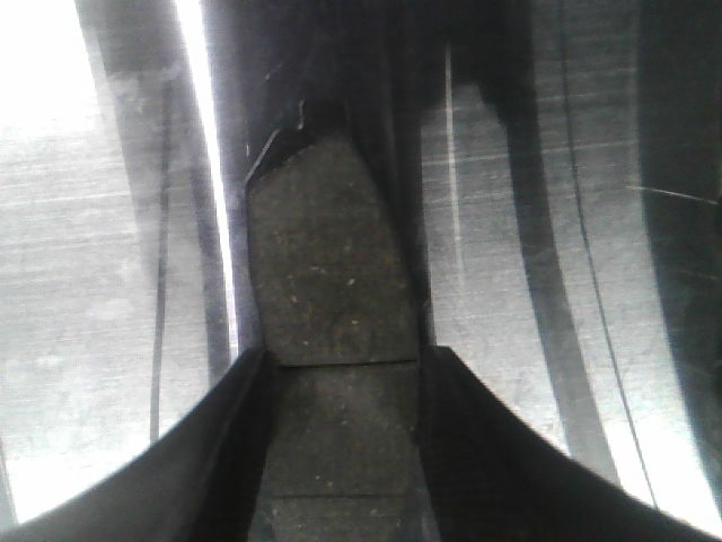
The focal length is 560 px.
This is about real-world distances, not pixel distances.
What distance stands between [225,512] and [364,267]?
5.8cm

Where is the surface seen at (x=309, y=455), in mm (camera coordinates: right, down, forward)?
(-8, 44, 120)

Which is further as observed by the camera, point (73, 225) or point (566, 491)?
point (73, 225)

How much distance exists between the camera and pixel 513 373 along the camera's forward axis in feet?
0.448

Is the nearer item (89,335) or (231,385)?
(231,385)

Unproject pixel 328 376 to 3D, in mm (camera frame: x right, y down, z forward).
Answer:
(-4, 27, 118)

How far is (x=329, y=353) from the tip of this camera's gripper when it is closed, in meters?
0.009

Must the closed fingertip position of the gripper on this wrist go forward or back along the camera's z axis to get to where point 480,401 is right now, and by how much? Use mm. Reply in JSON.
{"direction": "back", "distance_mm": 23}

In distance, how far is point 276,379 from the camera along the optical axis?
11.9 cm

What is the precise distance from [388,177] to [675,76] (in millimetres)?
68

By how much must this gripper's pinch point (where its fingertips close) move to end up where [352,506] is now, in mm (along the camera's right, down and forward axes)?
(1, 26, 2)

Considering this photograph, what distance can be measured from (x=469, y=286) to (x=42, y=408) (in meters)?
0.107

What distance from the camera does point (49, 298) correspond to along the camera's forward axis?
0.130 metres

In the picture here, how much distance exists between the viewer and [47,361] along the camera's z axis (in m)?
0.134

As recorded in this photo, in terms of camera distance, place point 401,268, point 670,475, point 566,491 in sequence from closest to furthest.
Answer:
1. point 566,491
2. point 401,268
3. point 670,475

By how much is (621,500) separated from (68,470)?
12.8 centimetres

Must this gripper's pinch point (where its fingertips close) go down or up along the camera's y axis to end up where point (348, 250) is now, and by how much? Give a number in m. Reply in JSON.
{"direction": "up", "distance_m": 0.030}

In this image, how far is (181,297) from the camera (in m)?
0.132

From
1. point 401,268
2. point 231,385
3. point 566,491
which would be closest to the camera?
point 566,491

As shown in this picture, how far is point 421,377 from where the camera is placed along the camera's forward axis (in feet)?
0.392

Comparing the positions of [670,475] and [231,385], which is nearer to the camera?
[231,385]

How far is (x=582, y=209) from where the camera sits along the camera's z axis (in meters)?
0.130

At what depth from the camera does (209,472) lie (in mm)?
72

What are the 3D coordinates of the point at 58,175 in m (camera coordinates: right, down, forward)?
(-0.064, -0.016, 0.125)

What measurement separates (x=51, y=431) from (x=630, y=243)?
0.147m

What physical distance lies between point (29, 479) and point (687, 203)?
17.3 cm

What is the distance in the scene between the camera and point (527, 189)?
0.129 m
